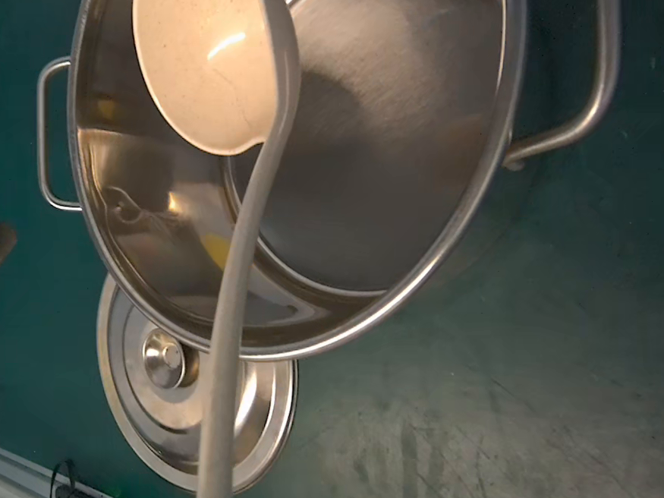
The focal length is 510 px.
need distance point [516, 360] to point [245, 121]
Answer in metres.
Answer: roughly 0.25 meters
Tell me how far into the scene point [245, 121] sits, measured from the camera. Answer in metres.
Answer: roughly 0.22 meters
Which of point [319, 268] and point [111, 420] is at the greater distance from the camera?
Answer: point [111, 420]
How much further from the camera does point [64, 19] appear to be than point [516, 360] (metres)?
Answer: roughly 0.19 meters
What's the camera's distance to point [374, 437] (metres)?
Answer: roughly 0.41 meters
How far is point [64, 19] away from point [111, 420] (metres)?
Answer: roughly 0.45 meters
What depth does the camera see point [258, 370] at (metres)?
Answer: roughly 0.44 meters
